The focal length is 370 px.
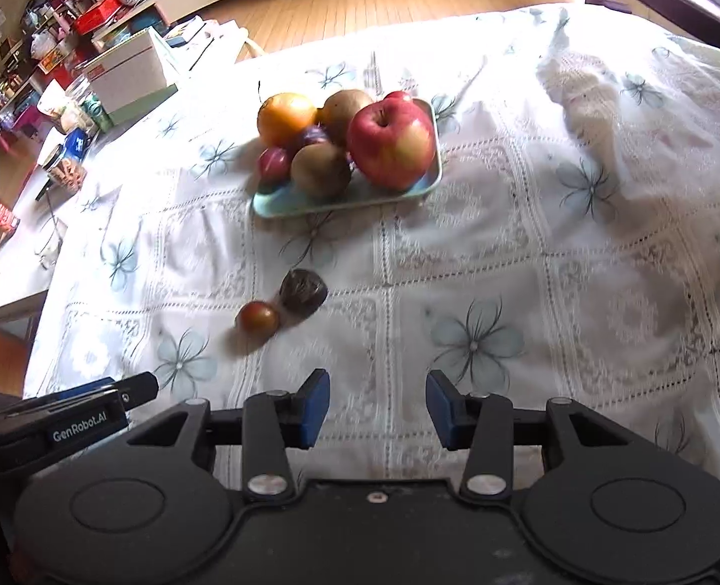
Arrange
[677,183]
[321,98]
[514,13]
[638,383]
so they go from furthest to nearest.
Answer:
1. [514,13]
2. [321,98]
3. [677,183]
4. [638,383]

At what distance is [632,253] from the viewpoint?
251mm

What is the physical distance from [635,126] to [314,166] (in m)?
0.33

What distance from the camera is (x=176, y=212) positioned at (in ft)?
1.30

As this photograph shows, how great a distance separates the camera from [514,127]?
31.7 cm

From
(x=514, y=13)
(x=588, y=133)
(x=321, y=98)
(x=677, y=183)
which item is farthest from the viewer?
(x=514, y=13)

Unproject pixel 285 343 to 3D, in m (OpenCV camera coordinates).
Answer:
(-0.065, 0.044, 0.318)

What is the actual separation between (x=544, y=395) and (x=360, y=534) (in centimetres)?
22.8

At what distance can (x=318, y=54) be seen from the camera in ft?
1.63

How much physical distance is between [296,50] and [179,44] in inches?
28.58

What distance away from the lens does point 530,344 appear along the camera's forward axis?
0.25 meters

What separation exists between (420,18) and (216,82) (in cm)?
115.3

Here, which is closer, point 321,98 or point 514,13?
point 321,98

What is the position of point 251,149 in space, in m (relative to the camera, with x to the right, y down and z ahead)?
(-0.128, -0.166, 0.402)

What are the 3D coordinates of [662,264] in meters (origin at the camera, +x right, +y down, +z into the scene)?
(0.242, -0.021, 0.227)

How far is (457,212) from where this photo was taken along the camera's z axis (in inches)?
12.20

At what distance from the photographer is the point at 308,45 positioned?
0.56 m

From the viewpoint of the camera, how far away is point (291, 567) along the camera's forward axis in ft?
0.13

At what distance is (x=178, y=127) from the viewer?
485mm

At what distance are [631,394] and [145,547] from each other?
280mm

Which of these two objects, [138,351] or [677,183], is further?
[138,351]

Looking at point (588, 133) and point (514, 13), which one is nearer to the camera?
point (588, 133)

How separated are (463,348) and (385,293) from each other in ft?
0.26
